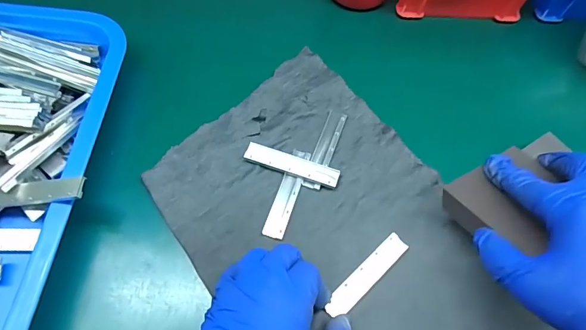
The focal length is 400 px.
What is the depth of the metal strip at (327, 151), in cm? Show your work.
Edge pixels: (341, 114), (312, 188)
True span ≈ 7.2 cm
Span in pixels = √((341 − 312)² + (188 − 114)²) = 79 px
Depth = focal length × true span / span in pixels = 400 × 7.2 / 79 = 36.5 cm
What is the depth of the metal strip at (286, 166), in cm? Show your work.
Edge pixels: (245, 150), (338, 180)
True span ≈ 8.4 cm
Span in pixels = √((338 − 245)² + (180 − 150)²) = 98 px
Depth = focal length × true span / span in pixels = 400 × 8.4 / 98 = 34.3 cm
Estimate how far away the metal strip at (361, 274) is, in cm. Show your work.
Edge pixels: (401, 240), (328, 314)
True span ≈ 8.0 cm
Span in pixels = √((401 − 328)² + (314 − 240)²) = 104 px
Depth = focal length × true span / span in pixels = 400 × 8.0 / 104 = 30.8 cm
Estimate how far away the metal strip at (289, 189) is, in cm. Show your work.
Edge pixels: (302, 151), (271, 238)
True span ≈ 7.7 cm
Span in pixels = √((302 − 271)² + (238 − 151)²) = 92 px
Depth = focal length × true span / span in pixels = 400 × 7.7 / 92 = 33.5 cm
